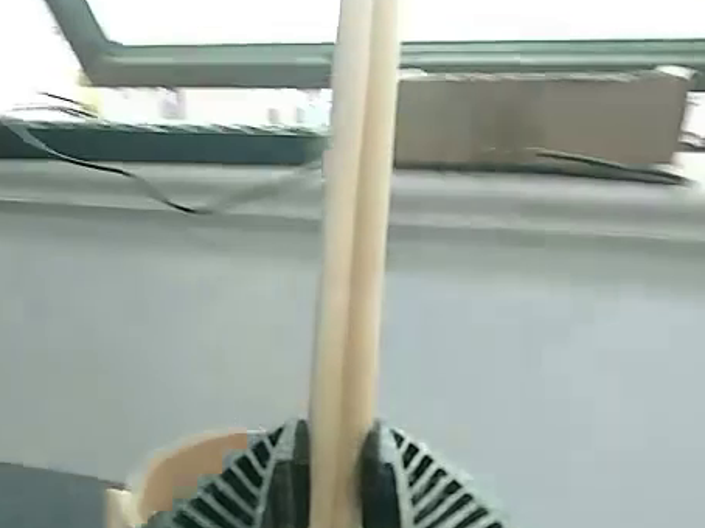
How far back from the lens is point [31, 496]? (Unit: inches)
Approximately 22.3 in

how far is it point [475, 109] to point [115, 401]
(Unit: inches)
Approximately 14.9 in

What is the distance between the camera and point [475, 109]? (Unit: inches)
Approximately 16.8 in

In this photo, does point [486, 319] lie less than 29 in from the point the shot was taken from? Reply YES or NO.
YES

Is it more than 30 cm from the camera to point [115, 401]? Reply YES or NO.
YES

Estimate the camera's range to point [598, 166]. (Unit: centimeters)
Approximately 41.3 cm

